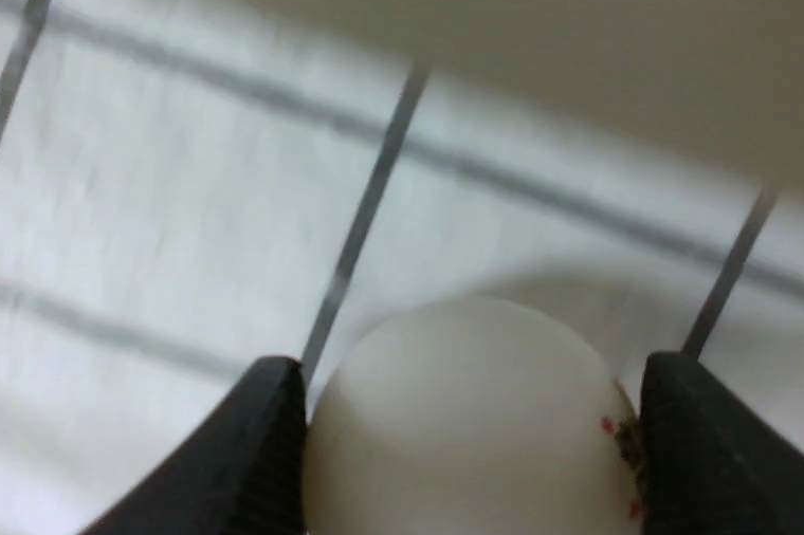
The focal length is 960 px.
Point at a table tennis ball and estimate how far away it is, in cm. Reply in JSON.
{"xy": [462, 455], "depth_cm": 9.1}
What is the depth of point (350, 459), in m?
0.10
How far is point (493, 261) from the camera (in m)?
0.13
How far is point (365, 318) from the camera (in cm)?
12.9
